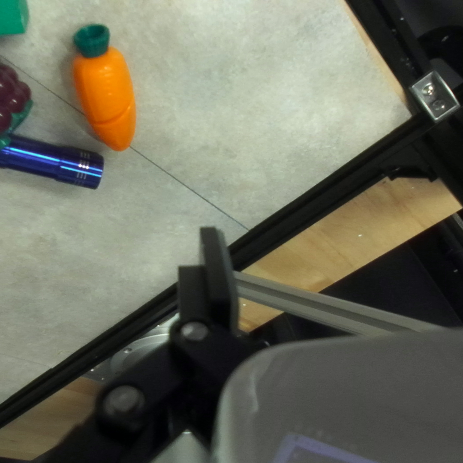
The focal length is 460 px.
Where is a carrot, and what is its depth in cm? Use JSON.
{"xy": [107, 98], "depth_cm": 27.3}
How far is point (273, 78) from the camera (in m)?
0.313
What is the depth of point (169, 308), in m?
0.474
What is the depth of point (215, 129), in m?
0.338
